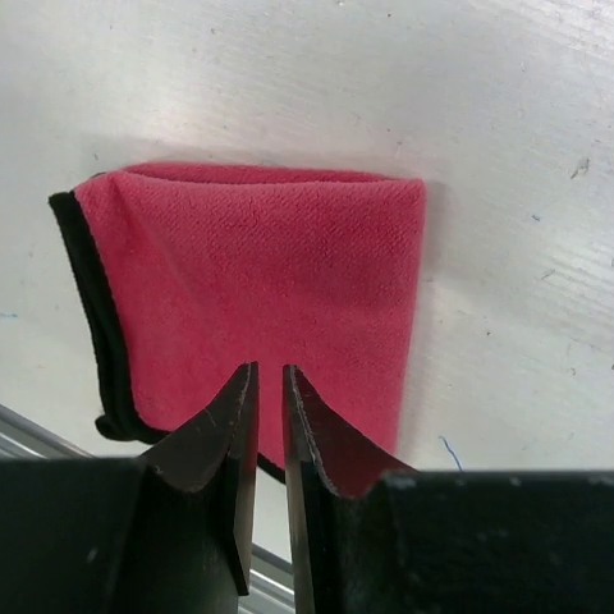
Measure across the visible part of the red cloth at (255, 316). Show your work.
True size ≈ 12.9 cm
Opposite edges: (117, 309), (411, 324)
Size in pixels = √((411 - 117)² + (324 - 309)²) = 294 px
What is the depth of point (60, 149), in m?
0.23
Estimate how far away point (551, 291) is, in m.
0.18
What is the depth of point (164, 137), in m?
0.21
